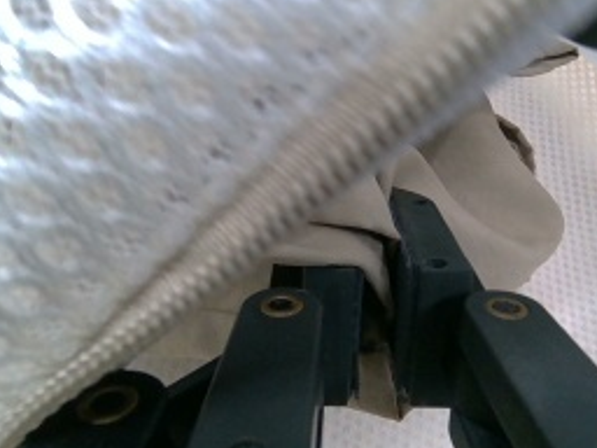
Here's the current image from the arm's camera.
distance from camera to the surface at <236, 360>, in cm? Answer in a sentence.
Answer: From the lens, the surface at <236, 360> is about 6.5 cm away.
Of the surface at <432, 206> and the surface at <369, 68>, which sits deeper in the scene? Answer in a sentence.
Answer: For the surface at <432, 206> versus the surface at <369, 68>, the deeper object is the surface at <432, 206>.
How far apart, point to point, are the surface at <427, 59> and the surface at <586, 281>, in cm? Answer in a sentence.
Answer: The segment joining the surface at <427, 59> and the surface at <586, 281> has a length of 18.5 cm.
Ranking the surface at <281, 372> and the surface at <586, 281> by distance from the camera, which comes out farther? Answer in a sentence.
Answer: Seen from the camera, of the surface at <281, 372> and the surface at <586, 281> the further one is the surface at <586, 281>.
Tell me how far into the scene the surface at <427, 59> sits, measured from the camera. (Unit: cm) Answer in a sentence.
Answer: The surface at <427, 59> appears at a camera distance of 5.2 cm.
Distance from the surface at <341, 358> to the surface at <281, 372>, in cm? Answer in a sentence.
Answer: The distance from the surface at <281, 372> to the surface at <341, 358> is 2.7 cm.
